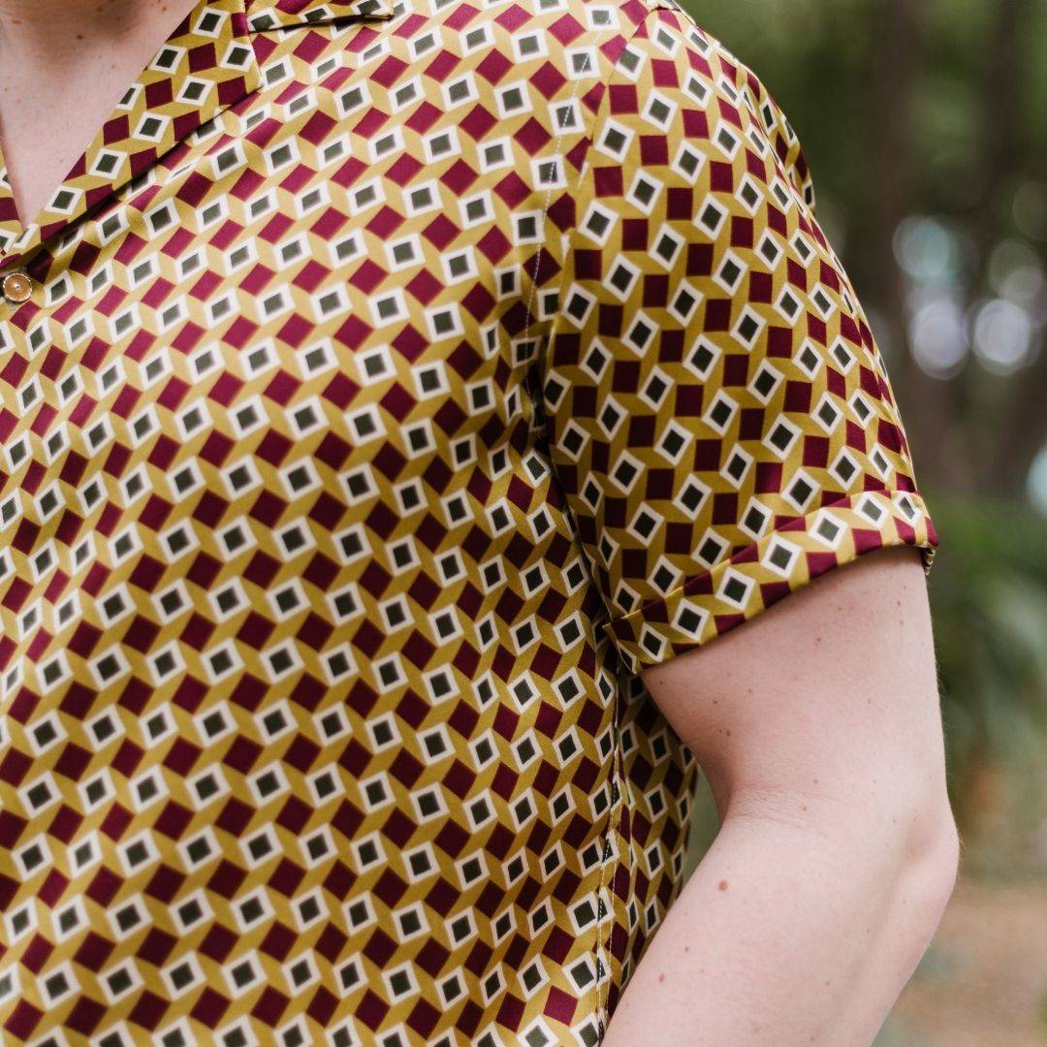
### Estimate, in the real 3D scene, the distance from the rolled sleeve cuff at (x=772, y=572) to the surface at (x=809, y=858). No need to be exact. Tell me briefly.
Straight line: 144 millimeters.

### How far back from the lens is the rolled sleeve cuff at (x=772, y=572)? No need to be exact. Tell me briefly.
About 972 millimeters.

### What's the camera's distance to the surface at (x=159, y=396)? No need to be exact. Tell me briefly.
971 millimeters from the camera.

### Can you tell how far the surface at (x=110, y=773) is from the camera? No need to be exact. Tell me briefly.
About 978 millimeters from the camera.

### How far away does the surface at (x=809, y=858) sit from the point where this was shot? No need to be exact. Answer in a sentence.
It's about 993 millimeters away.

